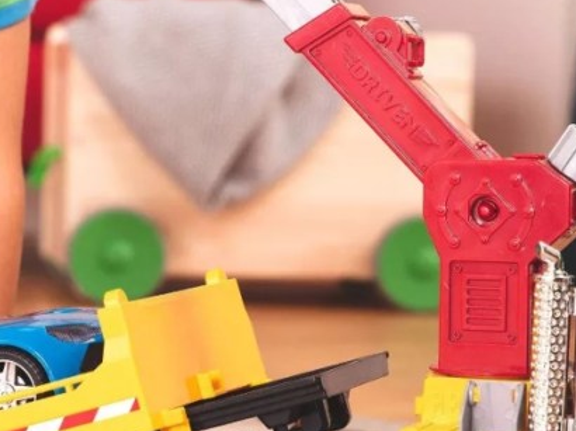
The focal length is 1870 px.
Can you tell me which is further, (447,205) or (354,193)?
(354,193)

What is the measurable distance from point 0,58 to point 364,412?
1.58ft

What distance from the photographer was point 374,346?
6.42ft

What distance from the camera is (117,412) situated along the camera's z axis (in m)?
0.85

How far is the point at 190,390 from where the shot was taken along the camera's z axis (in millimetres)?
893

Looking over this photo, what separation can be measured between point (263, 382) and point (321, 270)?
1.40 metres

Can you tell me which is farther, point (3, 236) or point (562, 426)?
point (3, 236)

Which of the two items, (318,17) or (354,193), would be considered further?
(354,193)

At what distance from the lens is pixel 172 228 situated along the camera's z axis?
231 cm

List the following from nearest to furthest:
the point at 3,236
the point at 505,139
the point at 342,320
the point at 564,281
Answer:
the point at 564,281, the point at 3,236, the point at 342,320, the point at 505,139

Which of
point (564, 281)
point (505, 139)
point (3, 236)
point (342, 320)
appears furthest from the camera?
point (505, 139)

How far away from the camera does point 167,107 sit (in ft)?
7.43

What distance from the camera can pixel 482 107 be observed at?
2.67m

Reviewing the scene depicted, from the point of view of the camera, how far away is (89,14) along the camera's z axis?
231 cm

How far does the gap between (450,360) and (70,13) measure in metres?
1.81

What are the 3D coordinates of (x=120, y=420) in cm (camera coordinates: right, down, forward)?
(-8, 9, 85)

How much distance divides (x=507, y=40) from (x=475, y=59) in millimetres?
59

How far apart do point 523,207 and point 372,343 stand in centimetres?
116

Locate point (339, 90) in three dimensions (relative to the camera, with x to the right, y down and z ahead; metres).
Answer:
(0.02, -0.06, 0.89)

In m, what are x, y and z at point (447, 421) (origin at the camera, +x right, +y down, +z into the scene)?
(0.07, 0.09, 0.84)

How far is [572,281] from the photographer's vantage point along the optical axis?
0.83 metres

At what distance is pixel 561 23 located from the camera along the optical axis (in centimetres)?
258
